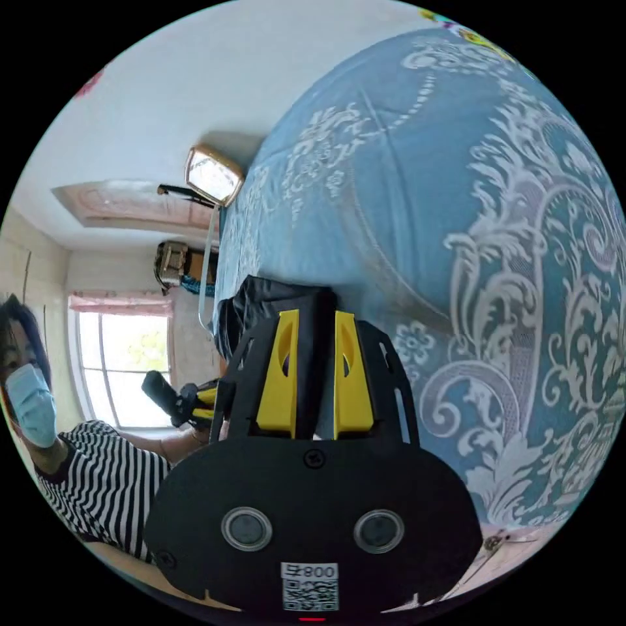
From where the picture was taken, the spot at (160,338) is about 252.1 cm away.
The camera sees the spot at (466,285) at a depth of 11.4 cm.
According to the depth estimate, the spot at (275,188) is 42.8 cm from the camera.
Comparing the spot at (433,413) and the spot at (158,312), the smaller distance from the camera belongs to the spot at (433,413).
